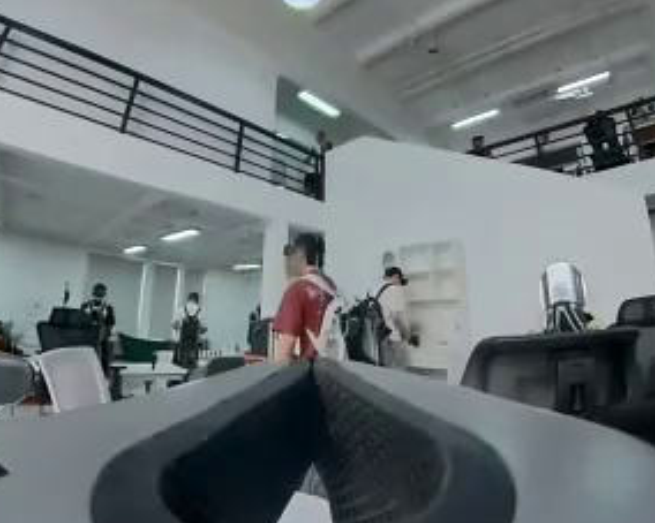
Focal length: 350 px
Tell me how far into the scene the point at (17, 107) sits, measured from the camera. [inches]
86.3 inches

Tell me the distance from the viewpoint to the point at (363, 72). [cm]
613.6 centimetres

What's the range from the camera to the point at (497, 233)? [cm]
336.1 centimetres

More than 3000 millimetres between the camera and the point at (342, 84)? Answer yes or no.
yes

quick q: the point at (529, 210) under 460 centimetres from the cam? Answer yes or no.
yes

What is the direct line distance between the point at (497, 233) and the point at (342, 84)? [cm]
402.2 centimetres

